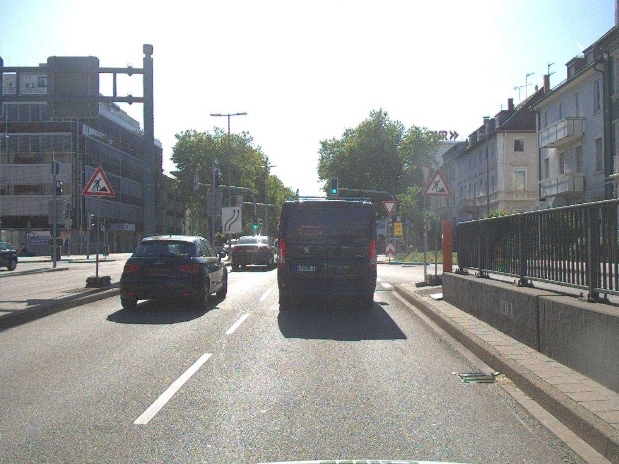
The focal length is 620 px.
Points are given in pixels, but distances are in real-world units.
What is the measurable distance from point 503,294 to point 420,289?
6503mm

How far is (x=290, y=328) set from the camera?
33.5 ft

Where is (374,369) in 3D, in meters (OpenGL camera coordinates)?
(0.74, -1.49, -7.06)

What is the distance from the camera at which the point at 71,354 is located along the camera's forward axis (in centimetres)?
789

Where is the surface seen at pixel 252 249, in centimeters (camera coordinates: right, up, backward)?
(-242, -70, -2672)

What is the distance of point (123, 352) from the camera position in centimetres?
820

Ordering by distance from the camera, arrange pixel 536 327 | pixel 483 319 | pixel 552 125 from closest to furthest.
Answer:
pixel 536 327 < pixel 483 319 < pixel 552 125

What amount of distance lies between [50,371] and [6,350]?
61.9 inches

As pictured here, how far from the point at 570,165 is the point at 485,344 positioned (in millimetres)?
38468

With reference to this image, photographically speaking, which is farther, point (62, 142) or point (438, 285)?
point (62, 142)

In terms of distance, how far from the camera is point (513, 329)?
850 cm

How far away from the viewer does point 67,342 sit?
885cm

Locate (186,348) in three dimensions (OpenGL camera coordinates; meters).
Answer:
(-1.67, -1.50, -8.56)

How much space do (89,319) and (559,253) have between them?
7.81 m

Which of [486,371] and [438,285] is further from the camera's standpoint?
[438,285]

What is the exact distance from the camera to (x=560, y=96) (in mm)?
44050

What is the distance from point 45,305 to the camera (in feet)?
38.9

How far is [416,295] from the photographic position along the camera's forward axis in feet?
46.1

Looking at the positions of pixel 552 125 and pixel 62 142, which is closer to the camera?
pixel 552 125

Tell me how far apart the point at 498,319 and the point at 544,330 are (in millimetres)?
1813

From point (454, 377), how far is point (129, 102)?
1712 centimetres

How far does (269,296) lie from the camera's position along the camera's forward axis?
15.3m

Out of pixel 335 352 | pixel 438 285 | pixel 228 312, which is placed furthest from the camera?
pixel 438 285
